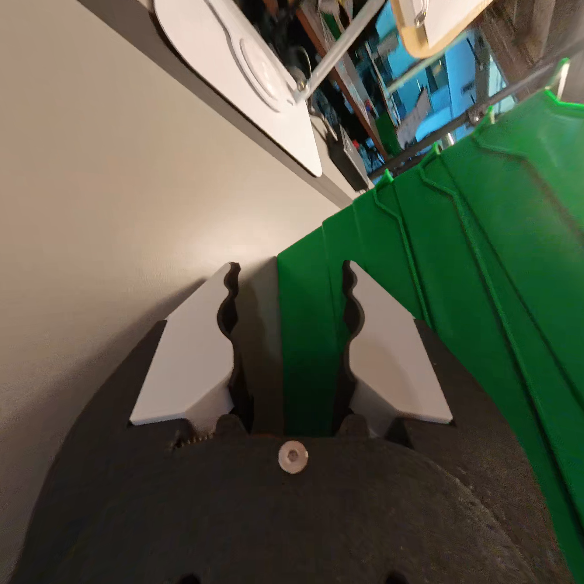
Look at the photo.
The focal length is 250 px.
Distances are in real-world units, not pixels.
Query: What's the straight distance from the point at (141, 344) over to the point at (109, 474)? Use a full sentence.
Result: Going straight from the point at (141, 344) to the point at (109, 474) covers 39mm.
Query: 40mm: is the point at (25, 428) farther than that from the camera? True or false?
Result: true
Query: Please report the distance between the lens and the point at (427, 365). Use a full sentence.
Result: The picture puts the point at (427, 365) at a depth of 74mm.
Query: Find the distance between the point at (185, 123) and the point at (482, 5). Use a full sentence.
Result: Taking depth into account, the point at (185, 123) and the point at (482, 5) are 391mm apart.
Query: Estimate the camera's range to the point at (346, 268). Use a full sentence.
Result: The point at (346, 268) is at a depth of 129mm.
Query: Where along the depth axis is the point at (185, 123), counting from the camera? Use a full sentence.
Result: In camera coordinates, the point at (185, 123) has a depth of 169mm.
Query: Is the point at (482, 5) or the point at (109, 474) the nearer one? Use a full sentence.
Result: Comparing the point at (482, 5) with the point at (109, 474), the nearer to the camera is the point at (109, 474).
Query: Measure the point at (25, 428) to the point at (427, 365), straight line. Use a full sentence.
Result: In the real scene, the point at (25, 428) and the point at (427, 365) are separated by 126mm, point to point.
